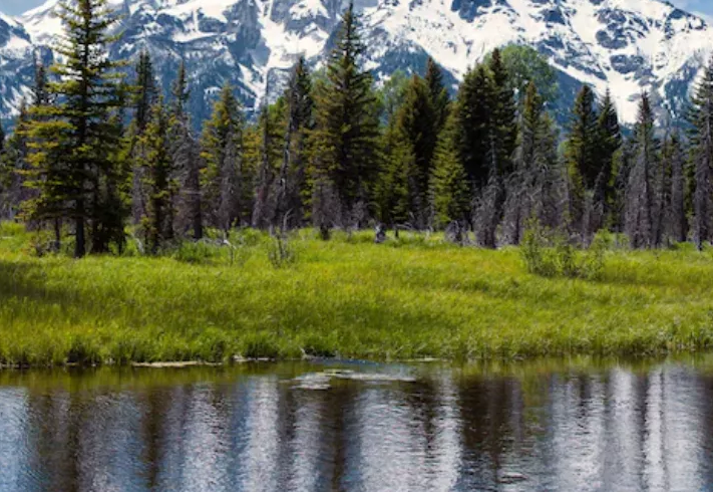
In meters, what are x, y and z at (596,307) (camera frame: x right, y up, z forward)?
(6.85, -1.77, 36.02)

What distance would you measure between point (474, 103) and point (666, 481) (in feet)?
207

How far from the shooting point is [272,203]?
2761 inches

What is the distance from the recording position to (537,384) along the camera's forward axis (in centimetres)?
2556

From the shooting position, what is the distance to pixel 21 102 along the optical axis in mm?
70831

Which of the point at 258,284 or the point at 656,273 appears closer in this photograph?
the point at 258,284

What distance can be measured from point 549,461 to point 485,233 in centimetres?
4237

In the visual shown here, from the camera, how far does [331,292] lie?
3414 cm

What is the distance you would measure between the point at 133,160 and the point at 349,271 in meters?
20.7

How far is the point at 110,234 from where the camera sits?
48.6 metres

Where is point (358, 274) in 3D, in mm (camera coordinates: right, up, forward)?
(82, -850, 38488)

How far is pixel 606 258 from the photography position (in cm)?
4852

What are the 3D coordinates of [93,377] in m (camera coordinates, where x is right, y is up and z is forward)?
(-5.10, -2.53, 25.56)

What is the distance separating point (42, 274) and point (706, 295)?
19.5m

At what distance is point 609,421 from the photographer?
2084 cm

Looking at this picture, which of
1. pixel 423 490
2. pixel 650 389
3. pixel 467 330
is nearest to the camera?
pixel 423 490

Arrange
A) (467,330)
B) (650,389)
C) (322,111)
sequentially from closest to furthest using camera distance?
(650,389), (467,330), (322,111)

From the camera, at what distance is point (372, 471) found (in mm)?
16877

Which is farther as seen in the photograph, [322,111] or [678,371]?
[322,111]

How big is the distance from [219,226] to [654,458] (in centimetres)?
6231

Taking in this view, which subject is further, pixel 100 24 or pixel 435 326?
pixel 100 24

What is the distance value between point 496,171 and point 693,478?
201ft

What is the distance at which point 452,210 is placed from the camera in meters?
74.5
